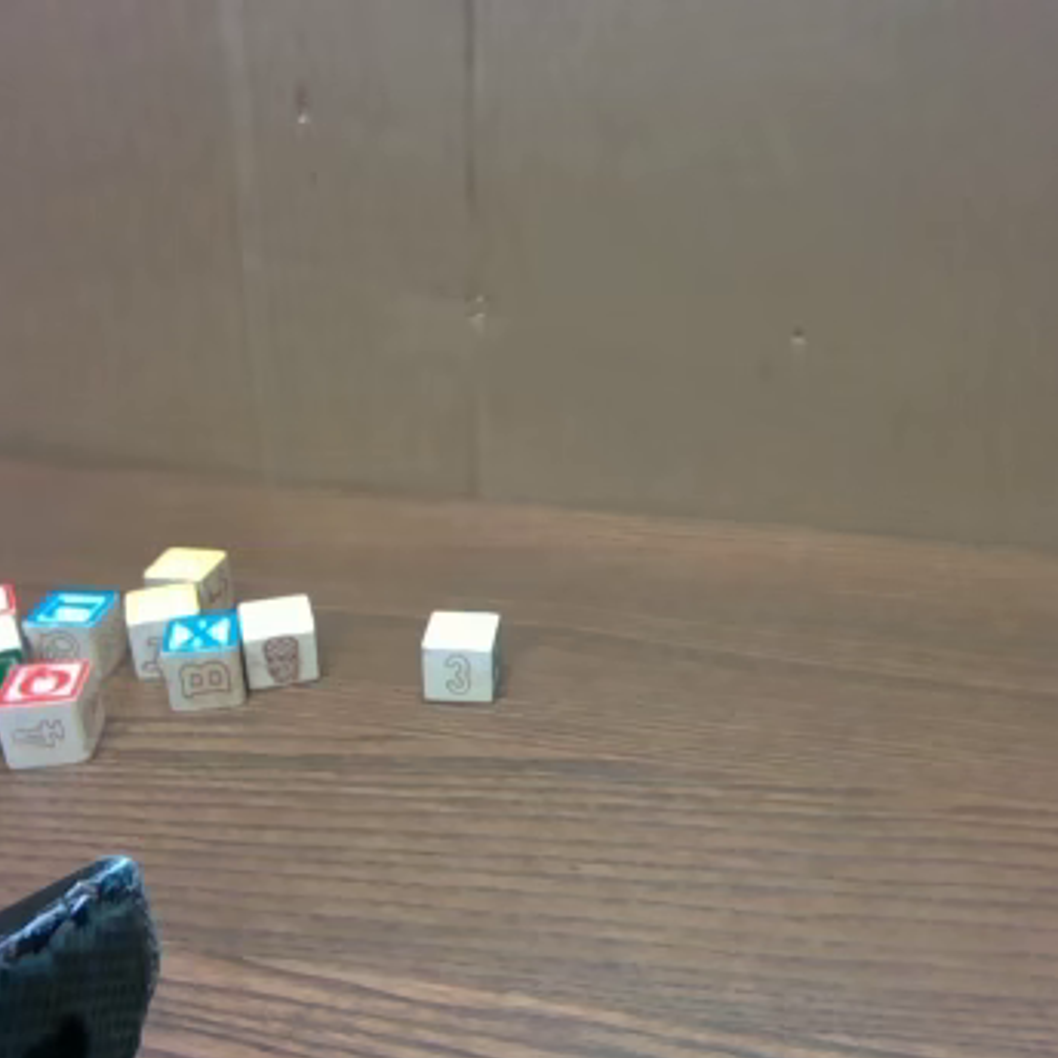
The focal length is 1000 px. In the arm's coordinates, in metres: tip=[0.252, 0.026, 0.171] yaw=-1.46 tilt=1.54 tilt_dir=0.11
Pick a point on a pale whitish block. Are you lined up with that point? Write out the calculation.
Pale whitish block: at (462, 632)
Going straight down, the gripper lands: below the picture
Offset right in the picture ≈ -0.068 m
Offset up in the picture ≈ 0.304 m
Picture right, in the arm's axes = (cos(yaw), sin(yaw)) = (cos(-1.46), sin(-1.46)) = (0.111, -0.994)
Picture up, in the arm's axes = (-sin(yaw), cos(yaw)) = (0.994, 0.111)
Move = offset right × picture right + offset up × picture up = -0.068 × (0.111, -0.994) + 0.304 × (0.994, 0.111) = (0.295, 0.101) m
Goal = tip + move = (0.252, 0.026) + (0.295, 0.101) = (0.547, 0.127) m
Length of the move = √(0.295² + 0.101²) = 0.312 m
Lined up (within 0.02 m)? 0.312 ≥ 0.02, so no
